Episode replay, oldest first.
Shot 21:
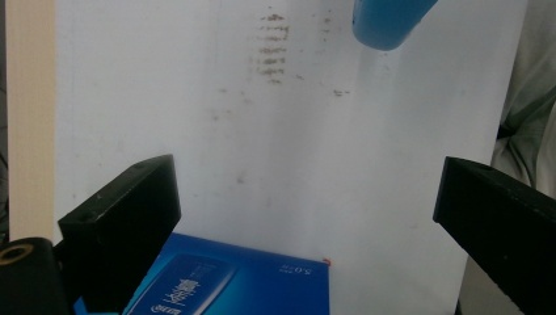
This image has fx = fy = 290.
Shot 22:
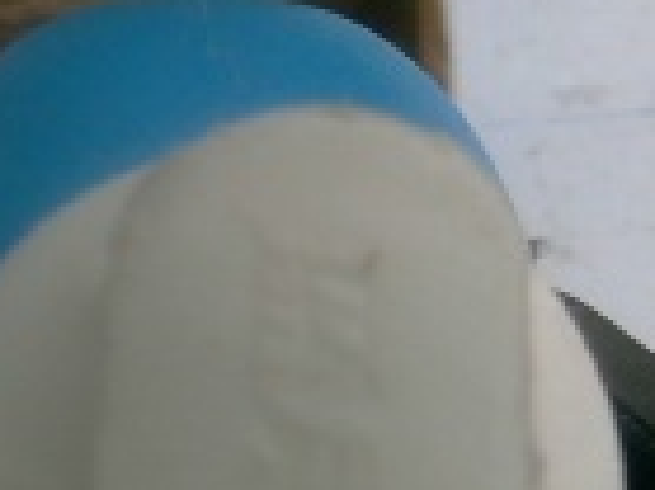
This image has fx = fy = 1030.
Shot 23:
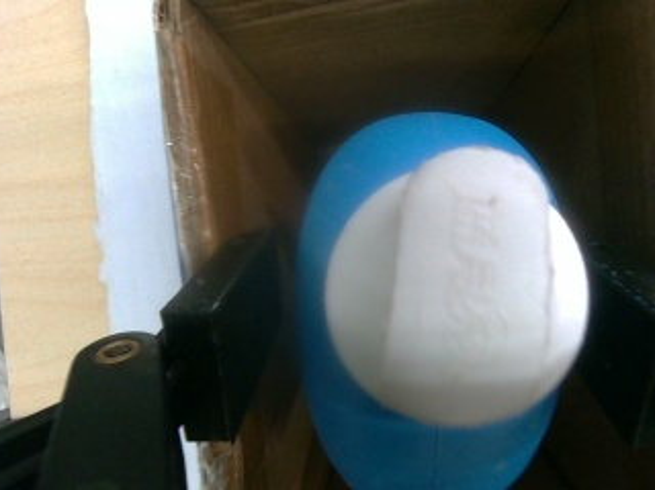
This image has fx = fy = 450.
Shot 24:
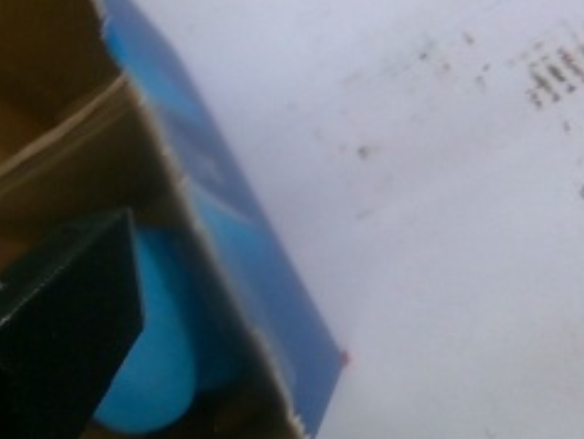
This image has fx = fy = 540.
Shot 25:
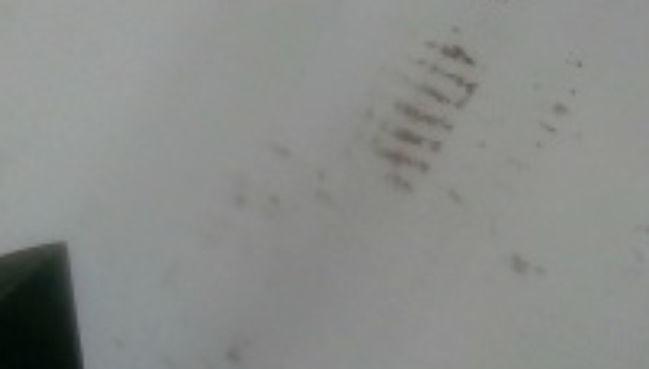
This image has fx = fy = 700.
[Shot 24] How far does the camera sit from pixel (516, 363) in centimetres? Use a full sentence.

The estimated depth of pixel (516, 363) from the camera is 32.9cm.

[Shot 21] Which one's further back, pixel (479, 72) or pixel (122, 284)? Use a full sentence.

Comparing pixel (479, 72) with pixel (122, 284), the object at greater depth is pixel (479, 72).

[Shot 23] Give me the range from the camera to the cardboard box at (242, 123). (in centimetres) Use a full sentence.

From the lens, the cardboard box at (242, 123) is about 12.0cm away.

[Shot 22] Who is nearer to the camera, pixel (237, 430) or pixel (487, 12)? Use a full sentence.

Out of pixel (237, 430) and pixel (487, 12), closest to the camera is pixel (237, 430).

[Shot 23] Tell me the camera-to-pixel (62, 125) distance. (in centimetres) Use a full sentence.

In camera coordinates, pixel (62, 125) has a depth of 29.9cm.

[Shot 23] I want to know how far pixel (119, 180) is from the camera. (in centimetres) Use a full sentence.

Relative to the camera, pixel (119, 180) sits at a depth of 28.3cm.

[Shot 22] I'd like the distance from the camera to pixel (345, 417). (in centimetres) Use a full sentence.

In camera coordinates, pixel (345, 417) has a depth of 6.5cm.

